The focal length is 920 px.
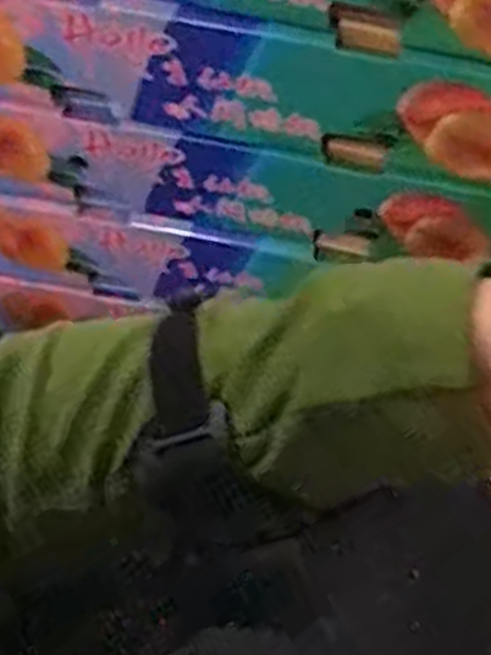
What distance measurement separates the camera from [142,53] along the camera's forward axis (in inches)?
21.23

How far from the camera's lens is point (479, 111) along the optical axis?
51.8cm

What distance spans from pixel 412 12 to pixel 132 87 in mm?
188

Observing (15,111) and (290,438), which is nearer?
(290,438)

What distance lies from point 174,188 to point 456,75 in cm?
22.3

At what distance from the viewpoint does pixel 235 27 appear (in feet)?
1.669

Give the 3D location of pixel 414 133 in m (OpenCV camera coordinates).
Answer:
(0.102, -0.117, 0.541)

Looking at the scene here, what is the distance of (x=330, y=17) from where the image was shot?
48.7 centimetres

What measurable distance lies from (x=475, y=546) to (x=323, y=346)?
1.209ft

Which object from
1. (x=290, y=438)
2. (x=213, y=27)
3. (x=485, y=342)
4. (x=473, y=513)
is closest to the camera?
(x=485, y=342)

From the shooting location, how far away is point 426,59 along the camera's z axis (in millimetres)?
494

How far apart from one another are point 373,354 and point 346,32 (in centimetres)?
26.6

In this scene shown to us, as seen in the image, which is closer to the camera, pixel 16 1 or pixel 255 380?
pixel 255 380

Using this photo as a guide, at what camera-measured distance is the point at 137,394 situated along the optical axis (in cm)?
33.7

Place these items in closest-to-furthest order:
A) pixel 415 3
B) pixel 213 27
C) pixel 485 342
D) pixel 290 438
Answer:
pixel 485 342 < pixel 290 438 < pixel 415 3 < pixel 213 27

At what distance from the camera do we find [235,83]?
540 mm

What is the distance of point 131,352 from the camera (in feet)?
1.117

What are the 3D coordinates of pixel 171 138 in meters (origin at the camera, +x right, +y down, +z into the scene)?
(-0.048, -0.123, 0.595)

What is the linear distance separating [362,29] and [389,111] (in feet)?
0.198

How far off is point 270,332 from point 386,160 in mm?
289

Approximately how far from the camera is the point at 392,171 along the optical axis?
1.896 ft

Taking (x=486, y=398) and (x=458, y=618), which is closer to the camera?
(x=486, y=398)

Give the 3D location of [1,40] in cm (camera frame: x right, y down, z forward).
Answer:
(-15.1, -17.7, 56.3)
